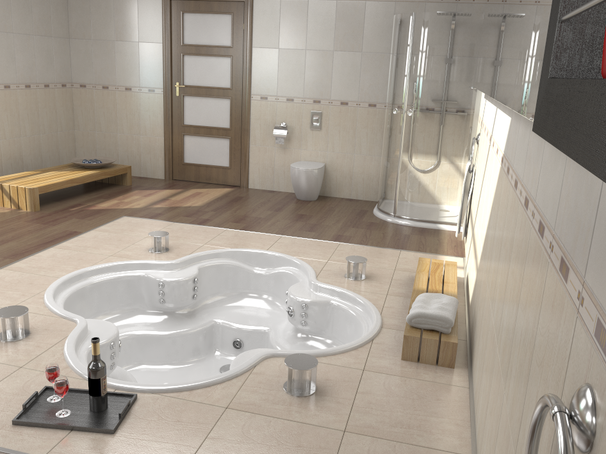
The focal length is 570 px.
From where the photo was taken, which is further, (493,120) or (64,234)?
(64,234)

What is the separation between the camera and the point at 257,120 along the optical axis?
639cm

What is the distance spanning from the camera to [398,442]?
2.21 meters

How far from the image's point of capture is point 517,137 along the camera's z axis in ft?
6.66

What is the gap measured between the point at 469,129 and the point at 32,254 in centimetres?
369

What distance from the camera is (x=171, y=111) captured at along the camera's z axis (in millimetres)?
6626

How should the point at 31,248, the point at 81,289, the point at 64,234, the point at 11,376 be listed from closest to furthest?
the point at 11,376 < the point at 81,289 < the point at 31,248 < the point at 64,234

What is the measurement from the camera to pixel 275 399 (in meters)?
2.45

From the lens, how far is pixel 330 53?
6.01m

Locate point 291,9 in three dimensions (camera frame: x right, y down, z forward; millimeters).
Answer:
(-125, -2296, 5996)

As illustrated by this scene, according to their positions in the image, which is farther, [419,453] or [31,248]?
[31,248]

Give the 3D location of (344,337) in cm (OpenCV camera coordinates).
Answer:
(26, 70, 361)

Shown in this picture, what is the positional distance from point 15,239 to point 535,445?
4274mm

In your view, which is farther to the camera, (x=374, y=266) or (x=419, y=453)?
(x=374, y=266)

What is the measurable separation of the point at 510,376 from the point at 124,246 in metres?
3.38

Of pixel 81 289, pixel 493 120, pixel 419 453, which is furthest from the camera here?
pixel 81 289

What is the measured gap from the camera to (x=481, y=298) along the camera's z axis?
2.72m

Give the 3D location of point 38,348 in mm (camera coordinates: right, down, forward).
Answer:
(-1290, 589, 2778)

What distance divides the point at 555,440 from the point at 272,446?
1.36 m

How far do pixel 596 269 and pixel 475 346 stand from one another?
197cm

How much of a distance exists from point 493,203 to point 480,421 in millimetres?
1015

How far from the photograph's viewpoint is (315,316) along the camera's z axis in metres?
3.66

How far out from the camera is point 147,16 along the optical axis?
6.41m
